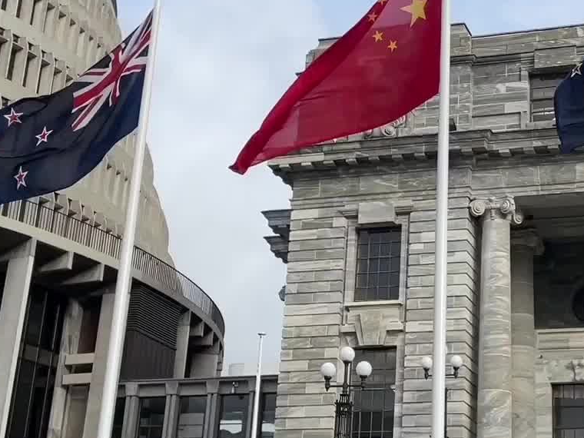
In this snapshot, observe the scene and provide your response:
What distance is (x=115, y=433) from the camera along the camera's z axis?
202 ft

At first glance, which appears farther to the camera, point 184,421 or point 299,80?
point 184,421

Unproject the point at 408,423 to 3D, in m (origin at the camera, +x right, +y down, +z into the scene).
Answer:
(3.48, 6.09, 37.59)

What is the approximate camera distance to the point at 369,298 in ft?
131

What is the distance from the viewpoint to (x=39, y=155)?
2264cm

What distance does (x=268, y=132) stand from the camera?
18999 millimetres

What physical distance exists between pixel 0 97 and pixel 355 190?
2161 centimetres

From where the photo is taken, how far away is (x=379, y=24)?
18.7 metres

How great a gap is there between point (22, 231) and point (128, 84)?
3307cm

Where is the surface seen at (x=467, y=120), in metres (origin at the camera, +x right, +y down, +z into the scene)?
(5.72, -3.22, 40.63)

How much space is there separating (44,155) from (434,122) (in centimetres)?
2021

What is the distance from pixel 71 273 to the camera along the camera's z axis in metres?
57.8

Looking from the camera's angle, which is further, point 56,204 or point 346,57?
point 56,204

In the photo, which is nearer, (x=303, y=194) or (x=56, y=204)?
(x=303, y=194)

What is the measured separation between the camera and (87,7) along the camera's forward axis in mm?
64430

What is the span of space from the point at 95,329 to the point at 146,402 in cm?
474

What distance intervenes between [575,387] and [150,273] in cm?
2848

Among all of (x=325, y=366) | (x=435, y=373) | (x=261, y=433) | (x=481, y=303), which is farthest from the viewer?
(x=261, y=433)

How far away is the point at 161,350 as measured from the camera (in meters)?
64.9

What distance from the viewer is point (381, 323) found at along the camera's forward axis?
128 ft

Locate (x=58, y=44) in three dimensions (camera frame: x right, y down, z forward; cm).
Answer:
(-1100, -824, 6037)

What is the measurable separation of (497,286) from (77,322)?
27.4 m

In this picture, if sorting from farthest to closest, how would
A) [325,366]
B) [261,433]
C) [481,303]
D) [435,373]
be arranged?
1. [261,433]
2. [481,303]
3. [325,366]
4. [435,373]
